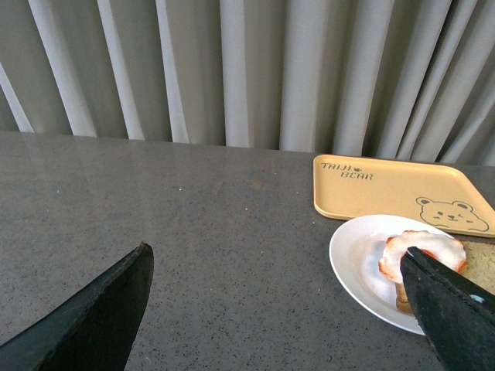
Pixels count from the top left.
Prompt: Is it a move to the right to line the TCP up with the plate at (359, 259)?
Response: yes

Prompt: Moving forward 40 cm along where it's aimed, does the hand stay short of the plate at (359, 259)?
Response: no

